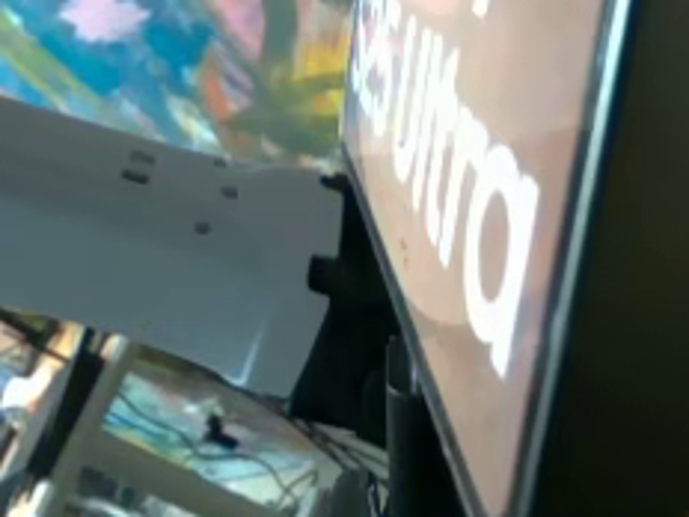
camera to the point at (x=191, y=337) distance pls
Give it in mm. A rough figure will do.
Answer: 300
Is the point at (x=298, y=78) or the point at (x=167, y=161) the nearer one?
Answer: point at (x=167, y=161)
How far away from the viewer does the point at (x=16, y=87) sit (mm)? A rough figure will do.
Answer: 1516
